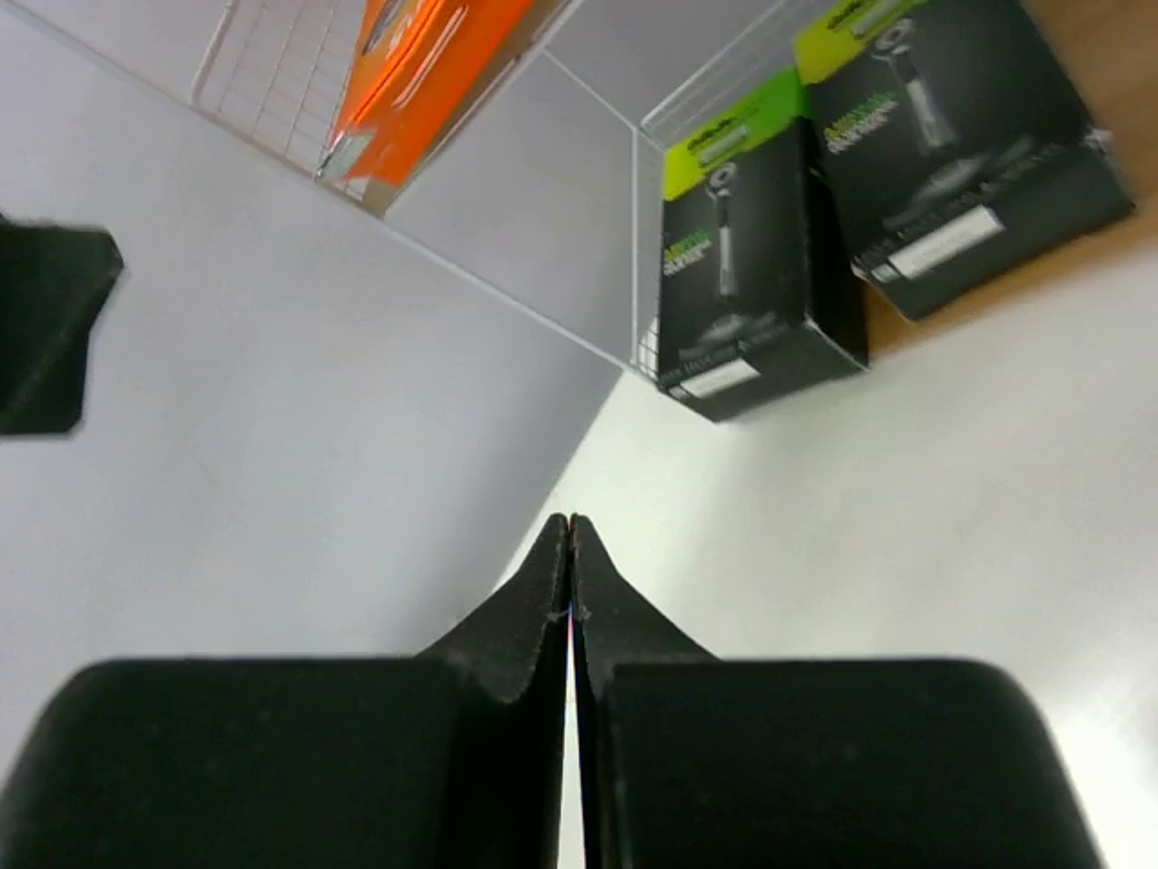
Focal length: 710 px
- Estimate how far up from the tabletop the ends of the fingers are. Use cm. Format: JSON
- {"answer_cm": 22.6}
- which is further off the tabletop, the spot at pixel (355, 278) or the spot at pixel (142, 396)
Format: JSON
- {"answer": "spot at pixel (142, 396)"}
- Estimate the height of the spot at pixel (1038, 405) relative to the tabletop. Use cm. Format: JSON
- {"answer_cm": 0.0}
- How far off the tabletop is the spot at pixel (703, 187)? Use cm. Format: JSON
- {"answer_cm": 6.8}
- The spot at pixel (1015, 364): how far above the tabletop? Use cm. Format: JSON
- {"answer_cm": 0.0}
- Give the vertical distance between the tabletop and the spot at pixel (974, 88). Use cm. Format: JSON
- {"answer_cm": 6.8}
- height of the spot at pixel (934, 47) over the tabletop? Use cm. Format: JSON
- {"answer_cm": 6.8}
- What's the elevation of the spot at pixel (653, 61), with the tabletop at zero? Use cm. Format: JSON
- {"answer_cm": 9.5}
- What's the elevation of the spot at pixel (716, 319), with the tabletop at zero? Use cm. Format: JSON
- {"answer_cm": 7.0}
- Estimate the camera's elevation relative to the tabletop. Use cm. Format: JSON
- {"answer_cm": 31.8}
